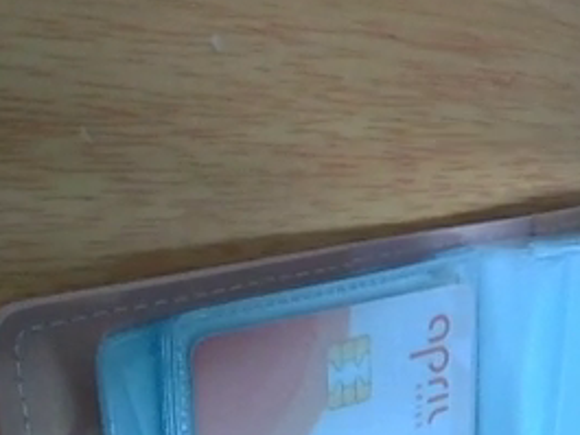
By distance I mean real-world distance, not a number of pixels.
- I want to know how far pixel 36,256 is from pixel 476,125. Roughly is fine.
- around 0.08 metres
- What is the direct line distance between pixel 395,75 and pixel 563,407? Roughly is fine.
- around 0.07 metres
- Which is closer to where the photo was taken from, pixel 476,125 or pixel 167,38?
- pixel 167,38
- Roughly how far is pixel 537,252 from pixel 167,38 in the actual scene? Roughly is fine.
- around 0.08 metres
